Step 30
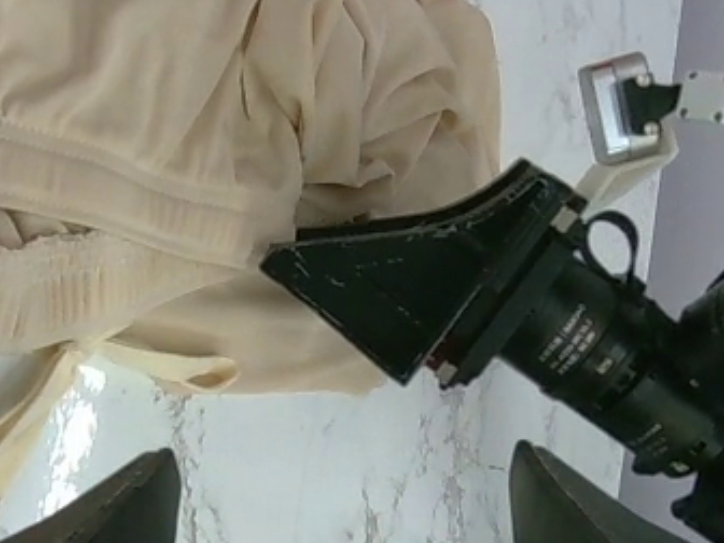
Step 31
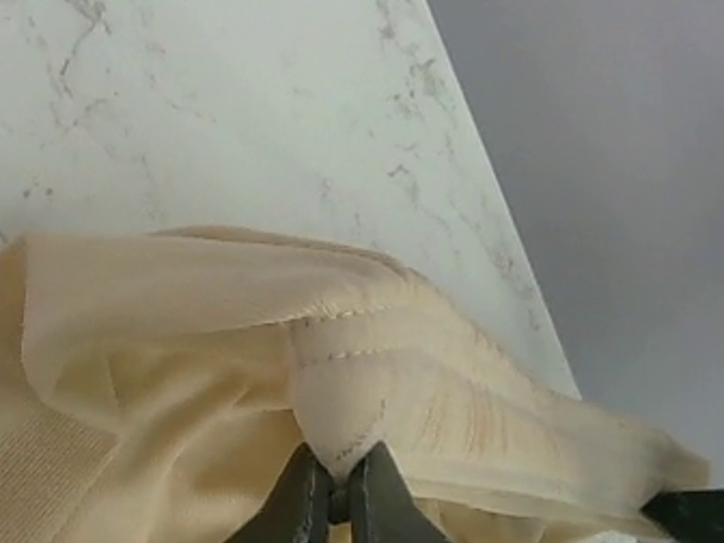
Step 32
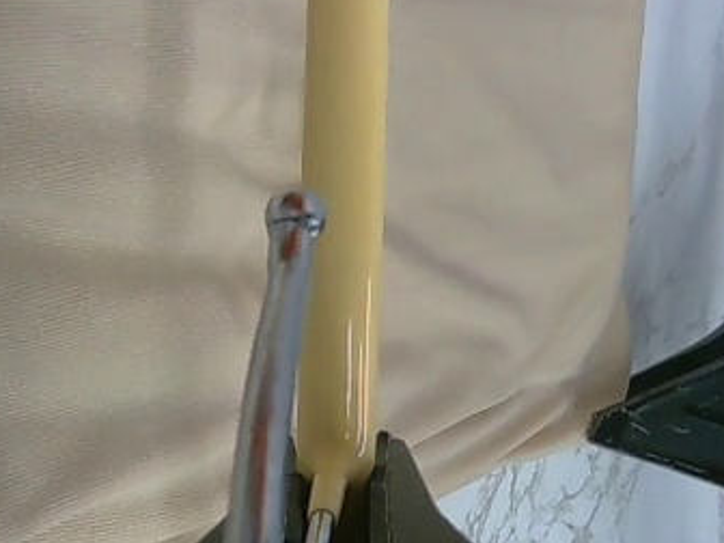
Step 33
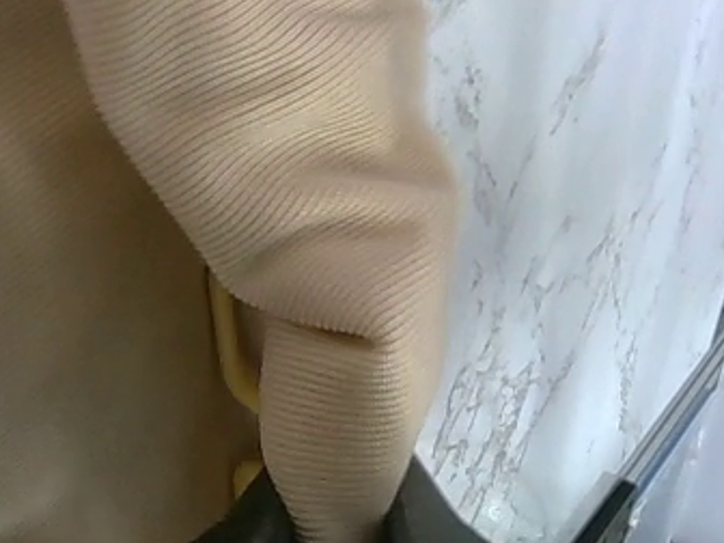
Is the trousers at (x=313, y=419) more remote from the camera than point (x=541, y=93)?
no
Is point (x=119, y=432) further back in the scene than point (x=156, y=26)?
yes
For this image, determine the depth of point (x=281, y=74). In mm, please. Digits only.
101
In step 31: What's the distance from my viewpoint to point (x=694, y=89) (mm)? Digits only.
392
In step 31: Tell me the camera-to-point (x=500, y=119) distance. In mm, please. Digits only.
438
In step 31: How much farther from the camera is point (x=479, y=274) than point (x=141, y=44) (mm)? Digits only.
132
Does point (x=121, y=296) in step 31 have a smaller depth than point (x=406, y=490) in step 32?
no
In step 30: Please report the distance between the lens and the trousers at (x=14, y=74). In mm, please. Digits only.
298
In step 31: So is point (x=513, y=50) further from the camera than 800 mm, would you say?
no
